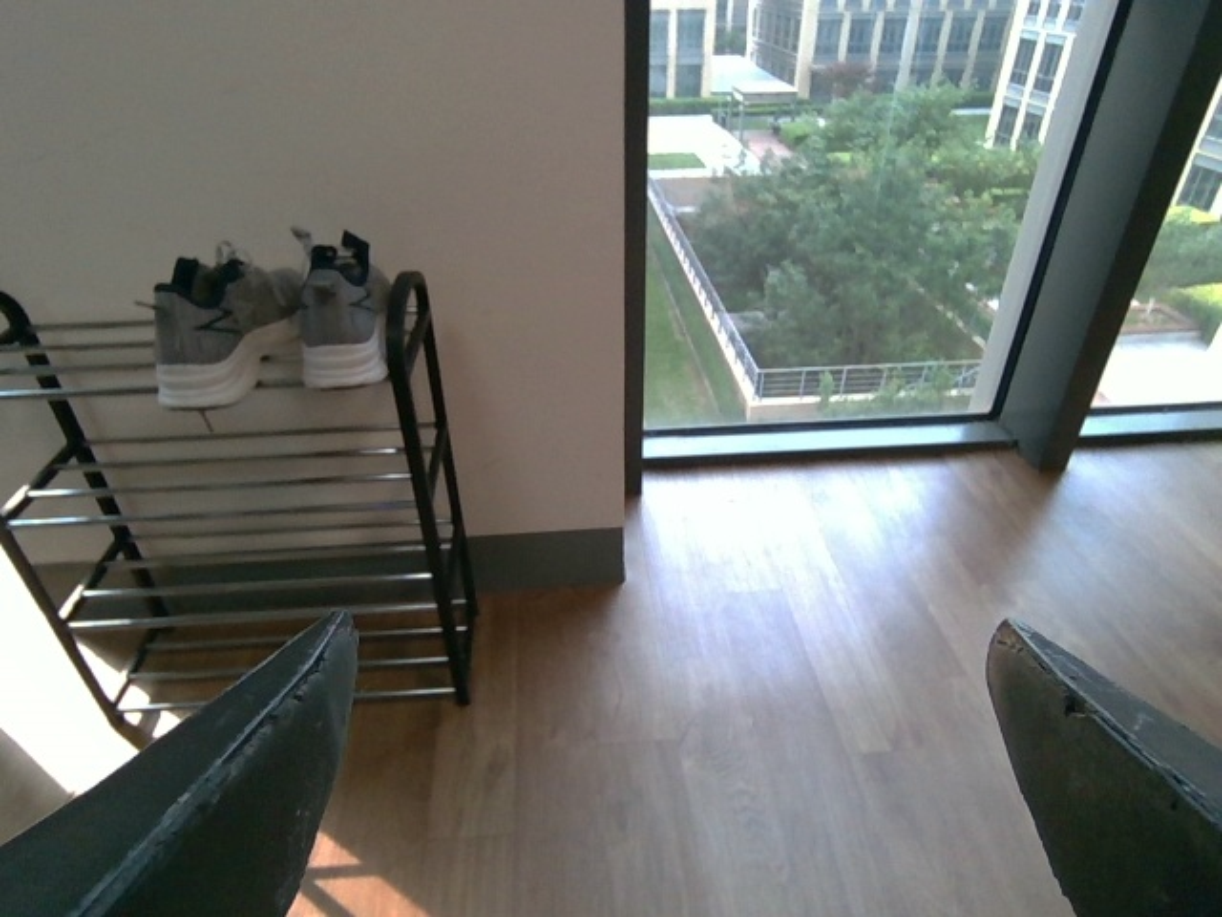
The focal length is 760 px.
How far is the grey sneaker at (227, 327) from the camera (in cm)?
72.2
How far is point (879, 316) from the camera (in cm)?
134.7
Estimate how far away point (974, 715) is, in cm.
104.4
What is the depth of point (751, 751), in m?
0.98
